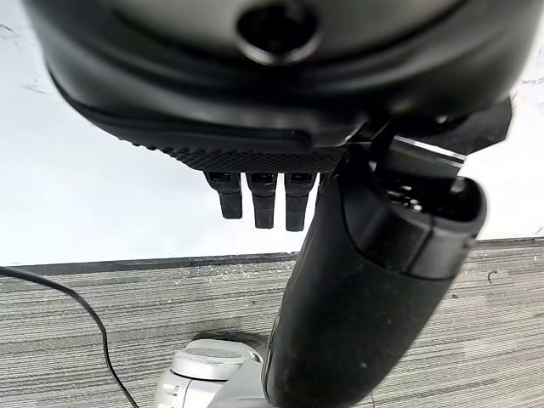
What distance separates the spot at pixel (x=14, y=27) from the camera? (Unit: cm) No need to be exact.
18
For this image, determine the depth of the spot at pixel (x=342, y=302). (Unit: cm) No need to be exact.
7
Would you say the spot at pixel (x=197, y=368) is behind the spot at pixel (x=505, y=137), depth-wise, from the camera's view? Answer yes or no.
Yes.
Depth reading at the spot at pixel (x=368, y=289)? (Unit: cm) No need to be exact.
6
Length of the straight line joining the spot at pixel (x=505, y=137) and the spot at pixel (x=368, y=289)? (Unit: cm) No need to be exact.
4
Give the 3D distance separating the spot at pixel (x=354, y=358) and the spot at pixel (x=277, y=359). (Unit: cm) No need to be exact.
3
